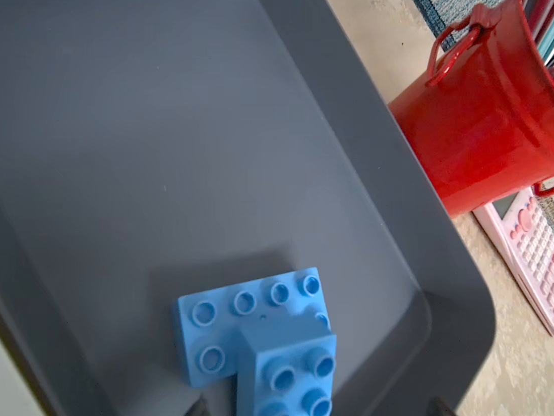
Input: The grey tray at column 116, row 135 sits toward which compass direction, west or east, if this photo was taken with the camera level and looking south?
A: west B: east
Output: B
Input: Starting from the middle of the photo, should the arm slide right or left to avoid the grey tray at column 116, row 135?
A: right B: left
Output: A
